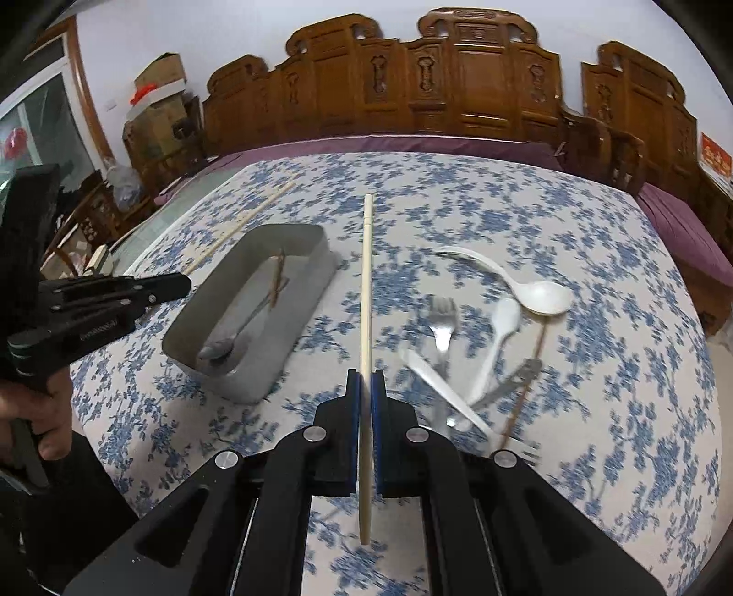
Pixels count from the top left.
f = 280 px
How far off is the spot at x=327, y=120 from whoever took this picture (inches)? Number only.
46.6

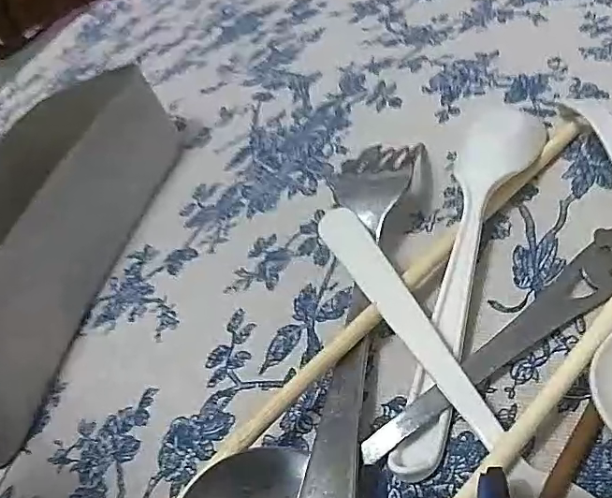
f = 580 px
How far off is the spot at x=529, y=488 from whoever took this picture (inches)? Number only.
4.8

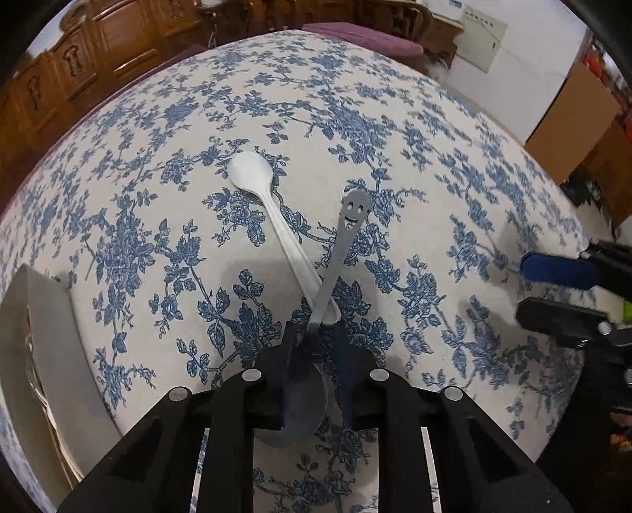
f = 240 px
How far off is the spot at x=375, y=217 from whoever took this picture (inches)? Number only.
6.4

